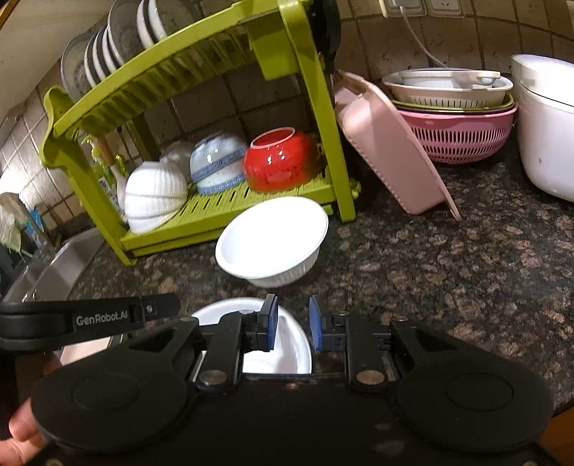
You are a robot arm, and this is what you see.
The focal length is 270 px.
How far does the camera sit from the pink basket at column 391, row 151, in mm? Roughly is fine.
267 mm
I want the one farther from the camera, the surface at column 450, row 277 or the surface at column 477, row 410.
The surface at column 450, row 277
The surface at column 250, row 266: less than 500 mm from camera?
Yes
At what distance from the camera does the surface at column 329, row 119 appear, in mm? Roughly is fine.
271 mm
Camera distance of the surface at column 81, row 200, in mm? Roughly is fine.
346 mm
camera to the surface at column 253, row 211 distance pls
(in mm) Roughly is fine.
337 mm
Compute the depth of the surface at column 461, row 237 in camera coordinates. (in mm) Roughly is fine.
278 mm
